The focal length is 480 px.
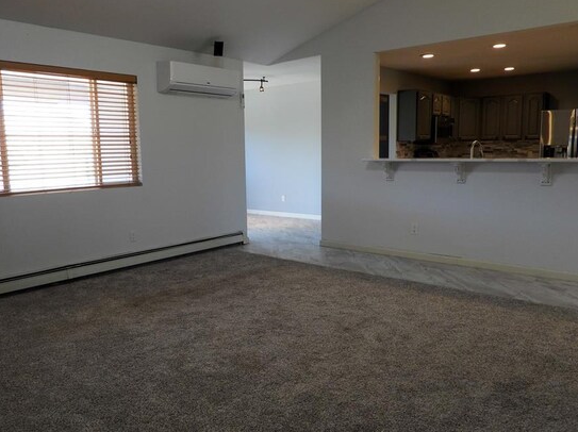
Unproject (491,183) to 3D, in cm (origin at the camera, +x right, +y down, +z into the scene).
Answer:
(199, -32, 477)

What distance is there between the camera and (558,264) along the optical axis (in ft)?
14.8

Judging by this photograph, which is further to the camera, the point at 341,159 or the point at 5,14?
the point at 341,159

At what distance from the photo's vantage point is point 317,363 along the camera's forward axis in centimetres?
271

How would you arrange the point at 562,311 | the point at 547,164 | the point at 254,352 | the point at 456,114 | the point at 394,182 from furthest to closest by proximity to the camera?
the point at 456,114, the point at 394,182, the point at 547,164, the point at 562,311, the point at 254,352

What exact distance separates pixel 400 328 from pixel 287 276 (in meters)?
1.53

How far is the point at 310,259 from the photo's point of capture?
17.4ft

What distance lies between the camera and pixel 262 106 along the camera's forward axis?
28.4 feet

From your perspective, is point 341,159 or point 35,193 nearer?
point 35,193

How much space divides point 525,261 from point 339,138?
2374 mm

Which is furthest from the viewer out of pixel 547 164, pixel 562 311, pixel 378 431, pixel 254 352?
pixel 547 164

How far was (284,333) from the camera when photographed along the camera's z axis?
3.14 m

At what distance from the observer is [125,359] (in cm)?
277

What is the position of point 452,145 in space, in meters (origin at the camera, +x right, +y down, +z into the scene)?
(2.83, -1.23, 8.34)

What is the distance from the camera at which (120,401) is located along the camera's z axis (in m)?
2.31

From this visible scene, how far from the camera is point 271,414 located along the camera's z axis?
220 cm

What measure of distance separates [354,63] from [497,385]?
395 centimetres

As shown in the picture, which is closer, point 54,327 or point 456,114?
point 54,327

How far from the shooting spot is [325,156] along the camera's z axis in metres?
5.81

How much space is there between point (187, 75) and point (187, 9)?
72cm

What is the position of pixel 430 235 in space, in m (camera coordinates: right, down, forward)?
(1.53, 0.21, 5.22)

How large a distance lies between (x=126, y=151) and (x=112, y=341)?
248 cm

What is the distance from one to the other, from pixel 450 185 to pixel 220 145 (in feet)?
8.88
